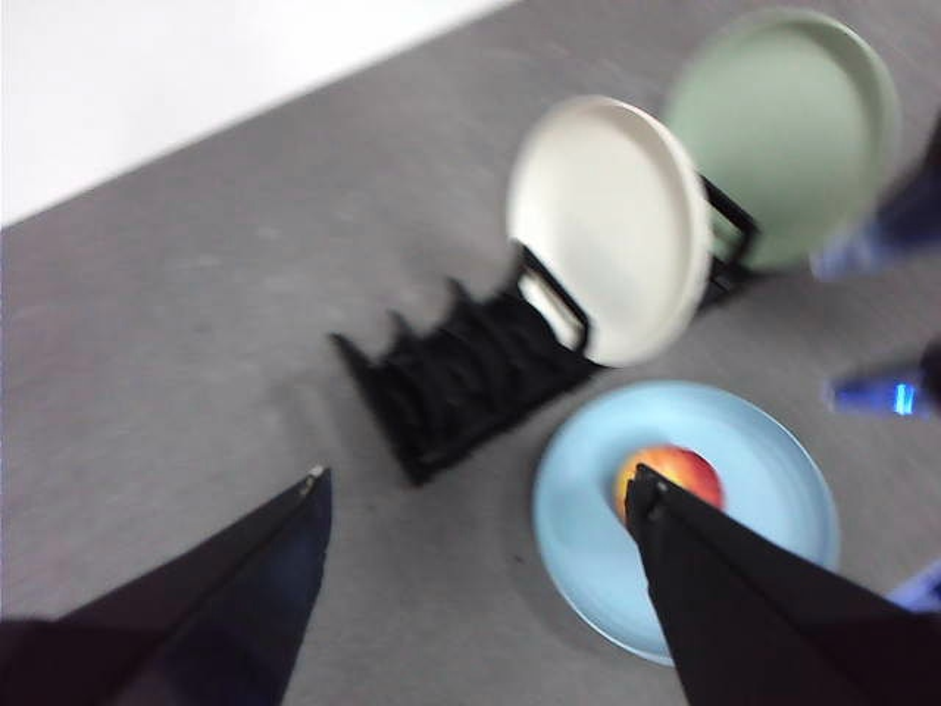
the plate at column 765, row 499 in-plane gripper correction: 204 millimeters to the right and 195 millimeters down.
the plate at column 765, row 499 ahead of fingertips along the gripper's axis: 300 millimeters.
